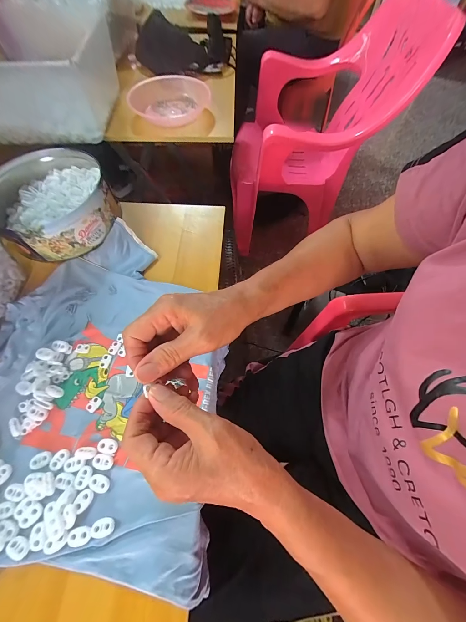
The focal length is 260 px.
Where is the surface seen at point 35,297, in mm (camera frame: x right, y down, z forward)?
(-293, -20, 379)

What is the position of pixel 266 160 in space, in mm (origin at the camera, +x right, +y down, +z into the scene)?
(94, -423, 717)

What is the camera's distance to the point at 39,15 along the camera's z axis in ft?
2.129

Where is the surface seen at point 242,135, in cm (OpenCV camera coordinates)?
(3.3, -63.0, 91.5)

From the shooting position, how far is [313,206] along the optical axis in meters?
0.941

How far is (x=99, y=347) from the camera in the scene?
0.356m

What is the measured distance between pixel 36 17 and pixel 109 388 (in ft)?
3.174

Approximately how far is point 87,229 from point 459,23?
2.765ft

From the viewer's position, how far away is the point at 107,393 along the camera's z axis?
1.076ft

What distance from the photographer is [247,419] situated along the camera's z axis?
481mm

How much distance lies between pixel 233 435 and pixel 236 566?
10.84 inches

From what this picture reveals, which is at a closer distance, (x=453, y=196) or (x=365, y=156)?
(x=453, y=196)

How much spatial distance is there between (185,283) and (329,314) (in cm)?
27.2

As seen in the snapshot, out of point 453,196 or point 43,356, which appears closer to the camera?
point 453,196

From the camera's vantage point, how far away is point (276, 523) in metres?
0.191

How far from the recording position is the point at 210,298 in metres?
0.235

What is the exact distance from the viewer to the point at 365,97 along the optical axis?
77.5 centimetres

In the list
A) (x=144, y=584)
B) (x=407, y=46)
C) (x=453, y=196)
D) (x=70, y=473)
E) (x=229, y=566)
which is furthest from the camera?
(x=407, y=46)

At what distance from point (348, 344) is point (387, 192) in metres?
1.200

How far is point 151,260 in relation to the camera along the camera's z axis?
0.419 metres

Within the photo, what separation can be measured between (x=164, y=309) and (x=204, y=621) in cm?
38.9

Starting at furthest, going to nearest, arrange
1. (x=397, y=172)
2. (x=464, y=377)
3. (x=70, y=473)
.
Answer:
(x=397, y=172) → (x=70, y=473) → (x=464, y=377)

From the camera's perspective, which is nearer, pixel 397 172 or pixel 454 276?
pixel 454 276
